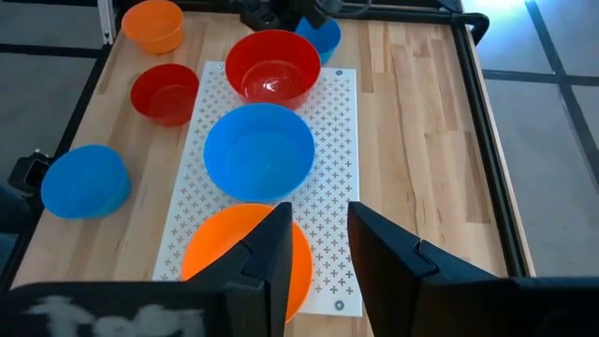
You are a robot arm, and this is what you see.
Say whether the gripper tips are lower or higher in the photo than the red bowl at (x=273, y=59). lower
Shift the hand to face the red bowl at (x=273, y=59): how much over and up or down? left: 4.6 cm, up: 4.7 cm
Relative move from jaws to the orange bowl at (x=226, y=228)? left: 8.4 cm, down: 11.0 cm, forward: 16.9 cm
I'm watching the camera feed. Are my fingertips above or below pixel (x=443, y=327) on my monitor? above
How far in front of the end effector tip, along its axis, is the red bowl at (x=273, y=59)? 35.3 cm
